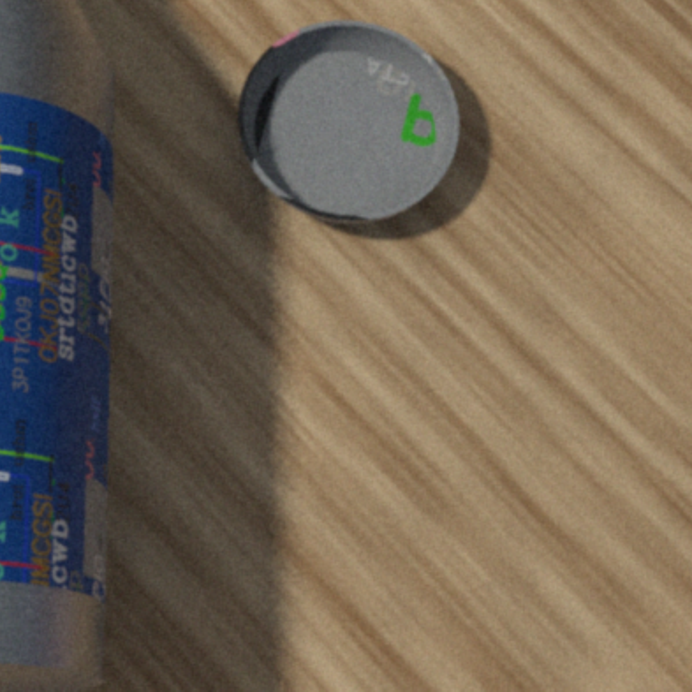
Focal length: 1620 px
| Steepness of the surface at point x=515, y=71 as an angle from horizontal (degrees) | 0° |
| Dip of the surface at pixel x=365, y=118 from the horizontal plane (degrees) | 0° |
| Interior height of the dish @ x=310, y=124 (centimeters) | 0.8 centimetres |
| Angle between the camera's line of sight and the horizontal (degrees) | 71° |
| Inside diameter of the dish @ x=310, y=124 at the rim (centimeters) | 5.1 centimetres |
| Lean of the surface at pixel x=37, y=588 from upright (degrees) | 52° |
